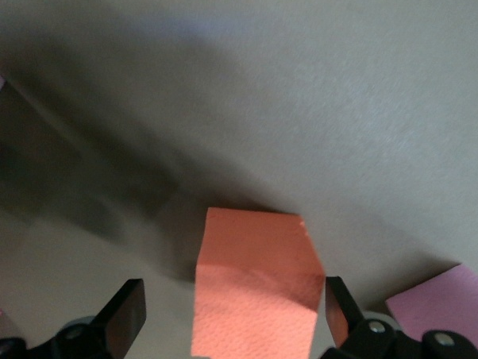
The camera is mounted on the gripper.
1. Looking through the wrist camera, on which side of the gripper would you find the pink block at <454, 301>: left or right?
A. right B. left
A
2. In the camera view, is neither 'the gripper is left of the pink block at <454, 301>' nor 'the pink block at <454, 301> is right of the gripper' false?
A. no B. yes
B
